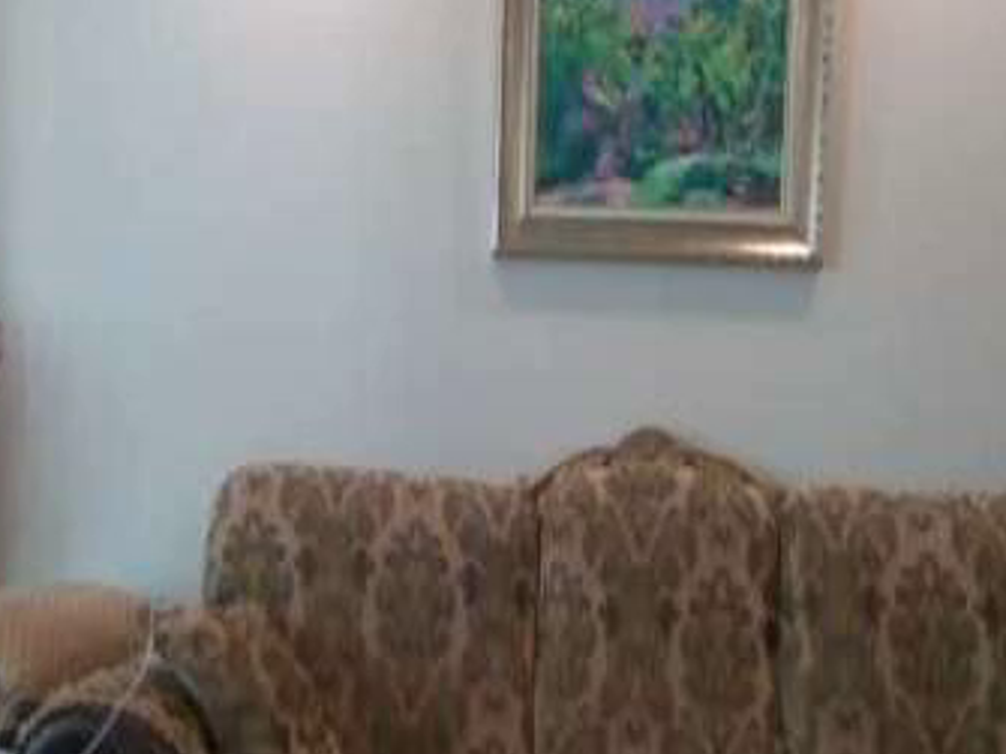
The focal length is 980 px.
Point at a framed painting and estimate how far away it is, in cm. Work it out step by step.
Location: (668, 19)
Endpoints: (501, 75), (826, 84)
Size in pixels = √((826 − 501)² + (84 − 75)²) = 325 px
Real size ≈ 77.1 cm
Distance = focal length × real size / size in pixels = 980 × 77.1 / 325 = 232.5 cm
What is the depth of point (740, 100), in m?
2.334
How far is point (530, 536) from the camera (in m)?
2.145
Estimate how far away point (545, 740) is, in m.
2.047
